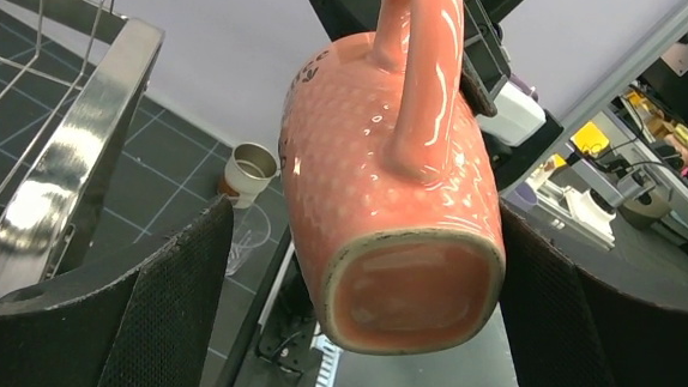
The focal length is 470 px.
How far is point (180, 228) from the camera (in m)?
0.114
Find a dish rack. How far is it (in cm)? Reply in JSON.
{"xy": [43, 207], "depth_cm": 17.4}
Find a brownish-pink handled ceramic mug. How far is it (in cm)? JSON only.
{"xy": [392, 194], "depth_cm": 10.2}
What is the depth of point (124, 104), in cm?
22.6
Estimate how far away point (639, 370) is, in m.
0.068
